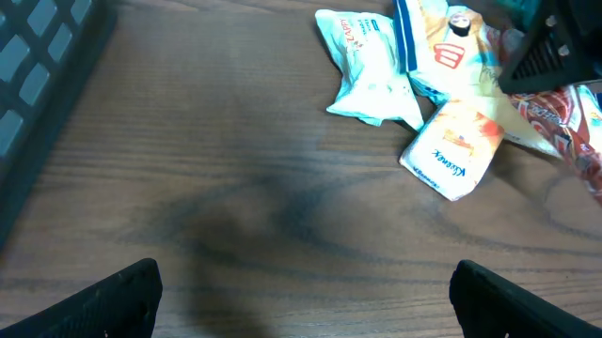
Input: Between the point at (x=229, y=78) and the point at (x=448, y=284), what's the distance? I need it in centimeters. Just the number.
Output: 24.1
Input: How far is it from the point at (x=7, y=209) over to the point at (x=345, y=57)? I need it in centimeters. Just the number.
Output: 27.2
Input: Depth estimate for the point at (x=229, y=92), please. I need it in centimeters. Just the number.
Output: 26.3
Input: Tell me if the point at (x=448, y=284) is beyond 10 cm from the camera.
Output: Yes
